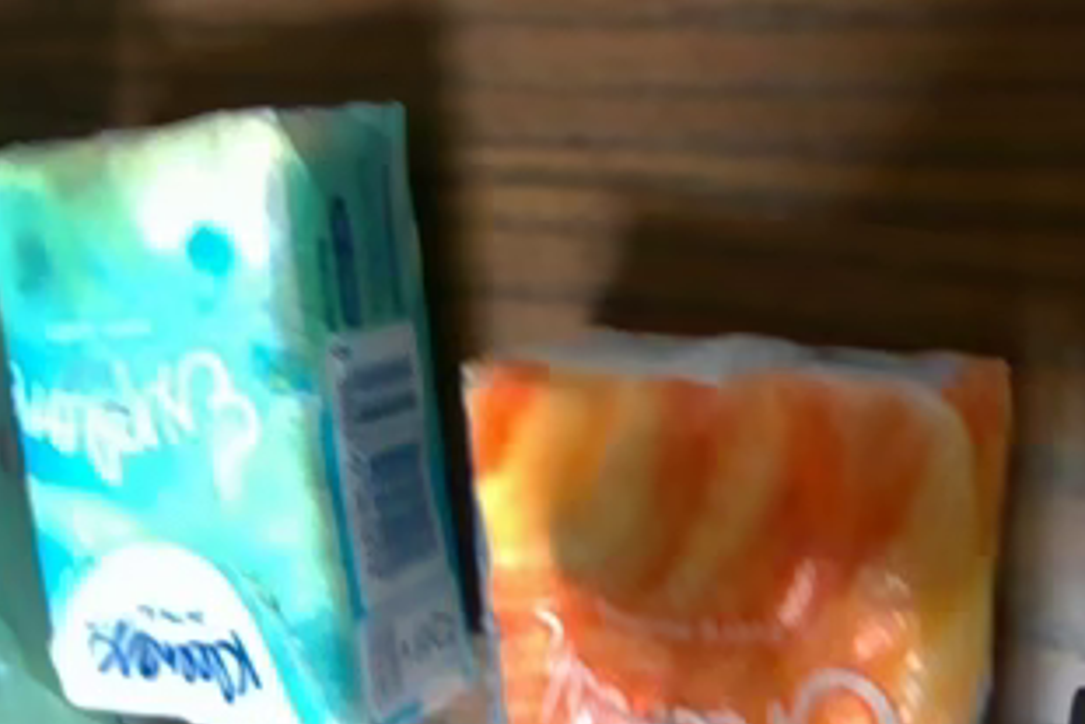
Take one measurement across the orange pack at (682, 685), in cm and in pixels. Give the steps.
Physical size ≈ 4.7 cm
Edge pixels: (505, 685), (985, 685)
Apparent size = 985 - 505 = 480 px
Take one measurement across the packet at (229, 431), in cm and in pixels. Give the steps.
Physical size ≈ 5.0 cm
Edge pixels: (24, 458), (430, 406)
Apparent size = sqrt((430 - 24)^2 + (458 - 406)^2) = 409 px
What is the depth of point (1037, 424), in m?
0.119
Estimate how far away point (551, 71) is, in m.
0.135
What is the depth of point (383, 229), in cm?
13.4
